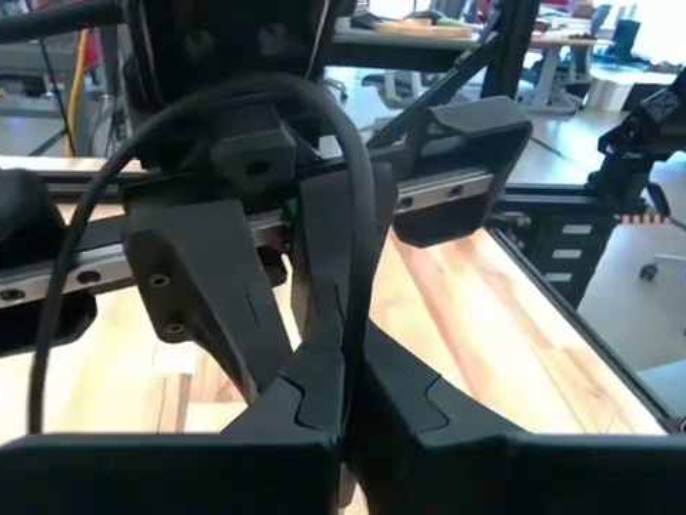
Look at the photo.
1. Pick the farther one: the spot at (362,422) or the spot at (16,183).
The spot at (16,183)
2. How far apart, point to point, are the spot at (579,322) and the spot at (362,422)?
~467mm
3. is the spot at (119,293) further away than 900mm from cam
(Y/N)
N
4. Estimate the distance from the camera to the spot at (579,322).
~487mm
5. What is the Euclidean distance between the spot at (289,53) and the spot at (16,183)?
~79mm
